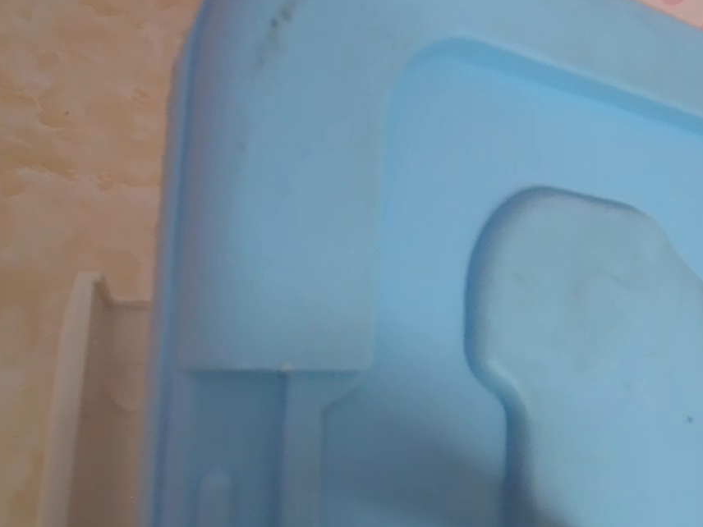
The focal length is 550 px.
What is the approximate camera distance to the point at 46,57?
28.6cm

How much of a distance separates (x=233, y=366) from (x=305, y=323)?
0.011 metres

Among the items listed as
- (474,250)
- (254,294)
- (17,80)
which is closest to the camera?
(254,294)

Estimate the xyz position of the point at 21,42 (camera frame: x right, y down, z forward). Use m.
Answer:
(-0.157, -0.098, 0.283)

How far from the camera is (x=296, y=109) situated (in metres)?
0.078

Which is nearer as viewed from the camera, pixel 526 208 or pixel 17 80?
pixel 526 208

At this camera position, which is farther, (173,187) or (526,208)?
(526,208)

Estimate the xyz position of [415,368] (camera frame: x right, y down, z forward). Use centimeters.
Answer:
(1.0, 1.5, 8.5)

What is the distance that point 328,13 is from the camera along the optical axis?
0.272ft

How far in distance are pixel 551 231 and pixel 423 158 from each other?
0.028m

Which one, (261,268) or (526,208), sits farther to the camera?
(526,208)

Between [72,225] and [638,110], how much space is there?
0.243 metres

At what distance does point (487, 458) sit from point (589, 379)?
0.025 m

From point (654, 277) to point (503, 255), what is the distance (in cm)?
3.9

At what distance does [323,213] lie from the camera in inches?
3.05

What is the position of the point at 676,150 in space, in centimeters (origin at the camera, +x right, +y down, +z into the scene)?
(7.1, -2.3, 11.7)

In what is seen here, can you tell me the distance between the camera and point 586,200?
10.4 cm

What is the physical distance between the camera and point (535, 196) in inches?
3.92

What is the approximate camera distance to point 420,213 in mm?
91

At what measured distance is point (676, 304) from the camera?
0.362 feet

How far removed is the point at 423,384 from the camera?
0.085 m

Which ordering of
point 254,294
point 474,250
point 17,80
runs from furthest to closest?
point 17,80
point 474,250
point 254,294

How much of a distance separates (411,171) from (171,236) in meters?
0.039
